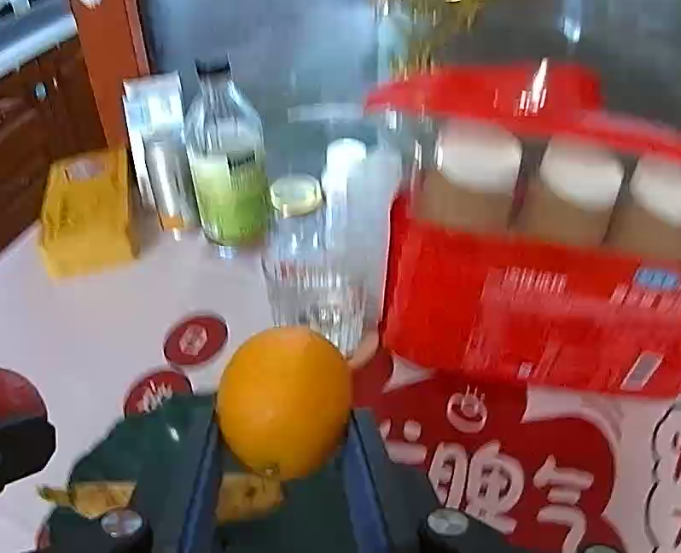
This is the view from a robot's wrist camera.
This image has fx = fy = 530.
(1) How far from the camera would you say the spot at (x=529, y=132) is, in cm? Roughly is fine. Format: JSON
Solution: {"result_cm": 29}
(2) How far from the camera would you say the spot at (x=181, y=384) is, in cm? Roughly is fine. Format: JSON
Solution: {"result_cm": 41}
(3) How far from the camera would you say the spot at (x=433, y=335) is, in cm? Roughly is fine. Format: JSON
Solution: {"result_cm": 39}
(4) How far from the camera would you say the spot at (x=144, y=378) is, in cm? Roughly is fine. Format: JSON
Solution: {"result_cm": 41}
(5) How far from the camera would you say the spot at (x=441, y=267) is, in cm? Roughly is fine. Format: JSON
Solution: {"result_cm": 34}
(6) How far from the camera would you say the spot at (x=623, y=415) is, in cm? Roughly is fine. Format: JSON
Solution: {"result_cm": 38}
